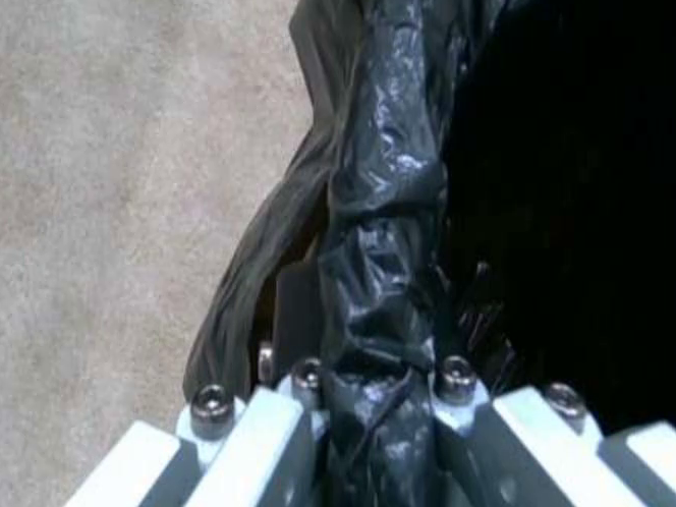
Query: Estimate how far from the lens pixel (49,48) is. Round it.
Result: 20 in
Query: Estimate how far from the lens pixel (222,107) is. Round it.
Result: 21 in
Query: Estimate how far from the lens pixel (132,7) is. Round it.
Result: 21 in
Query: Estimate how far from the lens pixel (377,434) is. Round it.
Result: 3 in
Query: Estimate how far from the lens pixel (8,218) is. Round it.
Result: 18 in
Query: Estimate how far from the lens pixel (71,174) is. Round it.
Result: 19 in
